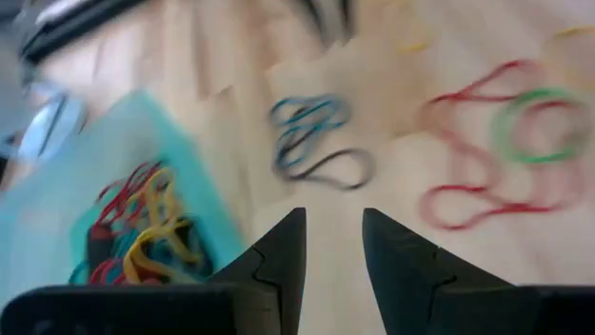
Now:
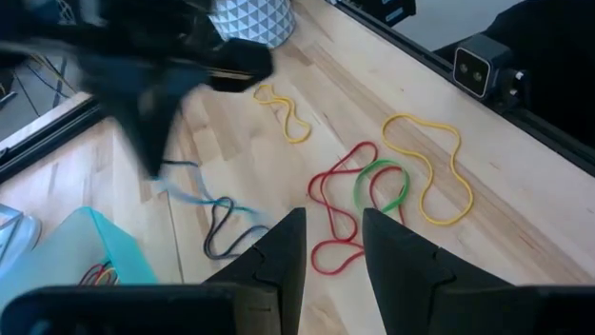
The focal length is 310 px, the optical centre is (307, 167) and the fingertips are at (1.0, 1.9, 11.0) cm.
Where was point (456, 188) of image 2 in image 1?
out of view
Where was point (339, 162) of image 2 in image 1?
[474, 83]
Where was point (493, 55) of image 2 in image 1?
out of view
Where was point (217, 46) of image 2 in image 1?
out of view
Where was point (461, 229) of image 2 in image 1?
out of view
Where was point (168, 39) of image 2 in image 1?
out of view
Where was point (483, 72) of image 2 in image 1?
out of view
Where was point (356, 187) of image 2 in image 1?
[499, 121]
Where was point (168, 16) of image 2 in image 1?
out of view
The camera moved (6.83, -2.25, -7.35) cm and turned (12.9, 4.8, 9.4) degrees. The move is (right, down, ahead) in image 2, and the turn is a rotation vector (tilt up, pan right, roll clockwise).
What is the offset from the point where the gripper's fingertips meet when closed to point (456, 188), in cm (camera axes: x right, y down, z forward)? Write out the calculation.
Match in image 1: out of view, so can't triangulate
Depth by eye ≈ 27.5 cm
Right of the camera ≈ 13.4 cm
Down from the camera ≈ 1.9 cm
Offset = (right, down, depth) − fingertips = (13.4, 1.9, 27.5) − (1.0, 1.9, 11.0) = (12.4, 0.0, 16.5) cm
Between the fingers? no
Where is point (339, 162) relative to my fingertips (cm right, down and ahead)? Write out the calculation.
Match in image 1: (474, 83)
Lens distortion: small
Corrected for the turn = (474, 83) rotated by (-12.9, -4.8, -9.4) degrees = (427, 134)
Shift in x = 427 − 339 = 88 px
Pixels from centre = 427 − 307 = 120 px
Depth = (focal length × move right − pixels from centre × move ahead) ÷ shift = (310 × 6.83 − 120 × (-7.35)) ÷ 88 = (2117.3 − (-882)) ÷ 88 = 2999.3 ÷ 88 = 34.1 cm
Right of the camera = (x − centre x) × depth ÷ focal length = (339 − 307) × 34.1 ÷ 310 = 3.5 cm
Down from the camera = (y − centre y) × depth ÷ focal length = (162 − 167) × 34.1 ÷ 310 = -0.6 cm
Offset = (right, down, depth) − fingertips = (3.5, -0.6, 34.1) − (1.0, 1.9, 11.0) = (2.5, -2.5, 23.1) cm
Between the fingers? no
